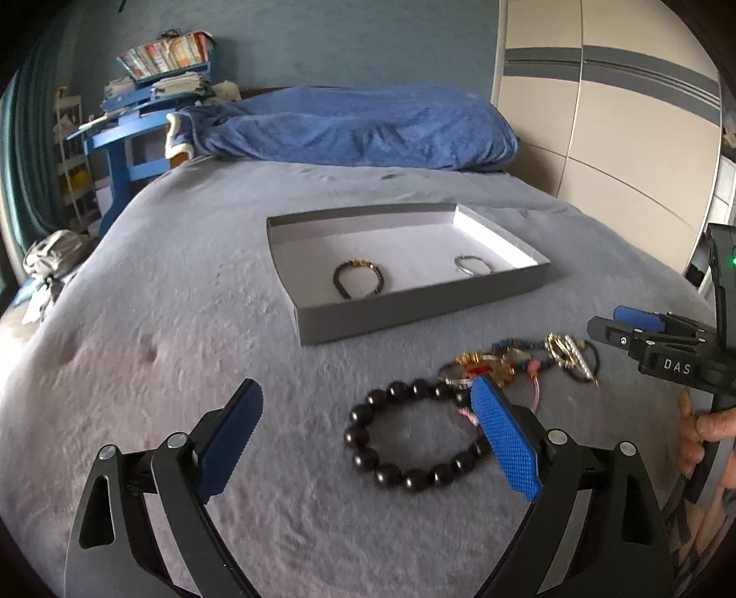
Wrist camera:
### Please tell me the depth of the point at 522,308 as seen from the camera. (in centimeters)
26.8 cm or so.

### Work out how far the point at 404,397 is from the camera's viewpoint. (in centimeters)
I'd say 17.2 cm.

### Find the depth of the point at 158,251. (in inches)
12.0 in, roughly.

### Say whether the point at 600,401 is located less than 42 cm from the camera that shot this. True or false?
True

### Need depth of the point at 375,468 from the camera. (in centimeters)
13.3 cm or so.

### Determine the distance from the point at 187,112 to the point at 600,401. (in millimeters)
The distance is about 1286 mm.

